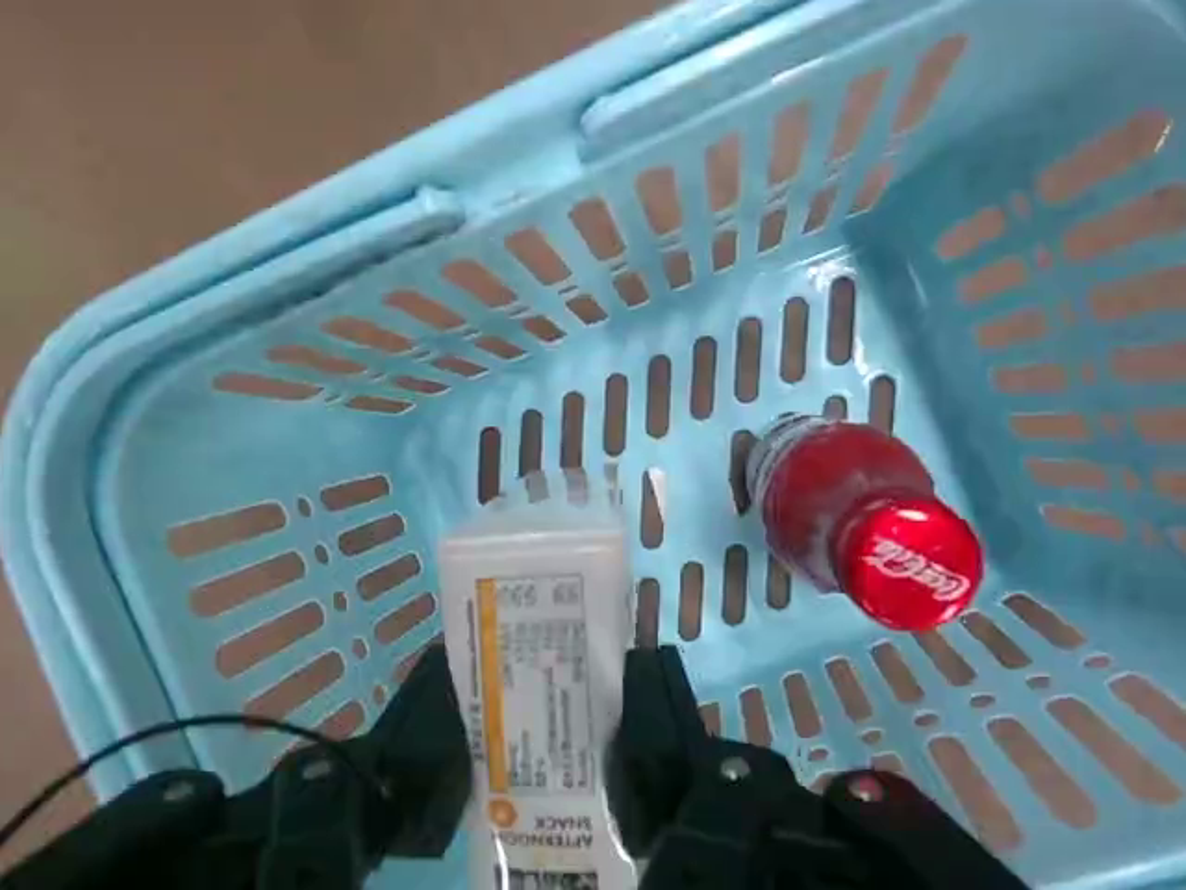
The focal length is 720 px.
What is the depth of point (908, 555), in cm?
14.1
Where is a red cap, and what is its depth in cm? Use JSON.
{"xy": [908, 560], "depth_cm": 14.1}
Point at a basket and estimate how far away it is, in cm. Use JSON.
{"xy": [899, 214], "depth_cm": 28.5}
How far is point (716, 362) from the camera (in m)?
0.326
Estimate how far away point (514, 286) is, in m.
0.224
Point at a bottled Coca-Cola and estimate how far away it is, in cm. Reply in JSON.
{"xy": [855, 514], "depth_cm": 15.2}
